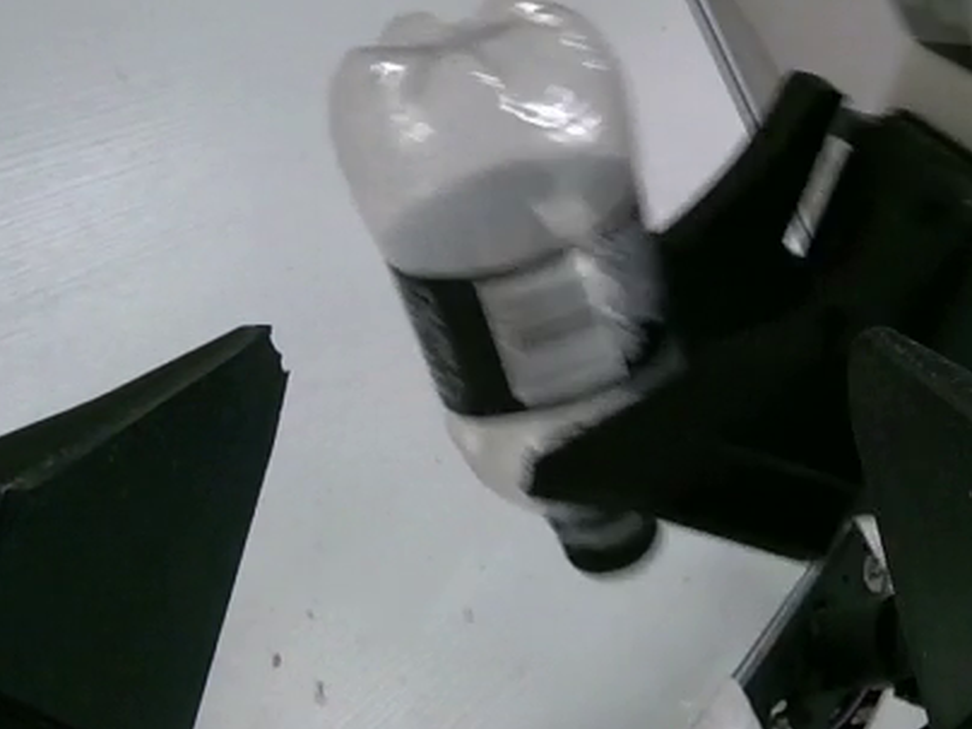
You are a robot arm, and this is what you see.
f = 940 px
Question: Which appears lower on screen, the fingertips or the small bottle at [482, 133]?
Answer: the fingertips

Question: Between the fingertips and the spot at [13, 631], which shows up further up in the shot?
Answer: the fingertips

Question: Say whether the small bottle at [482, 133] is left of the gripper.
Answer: yes

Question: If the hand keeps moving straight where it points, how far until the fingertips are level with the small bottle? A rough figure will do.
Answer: about 5 centimeters

